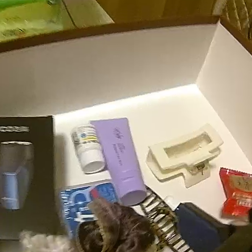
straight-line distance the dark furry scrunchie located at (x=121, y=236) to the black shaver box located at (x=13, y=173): 10.8 centimetres
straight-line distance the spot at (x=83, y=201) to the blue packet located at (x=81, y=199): 0.3 centimetres
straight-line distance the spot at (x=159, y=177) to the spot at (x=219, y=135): 8.8 centimetres
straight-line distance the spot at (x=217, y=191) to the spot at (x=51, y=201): 18.4 centimetres
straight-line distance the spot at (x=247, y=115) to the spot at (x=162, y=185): 13.4 centimetres
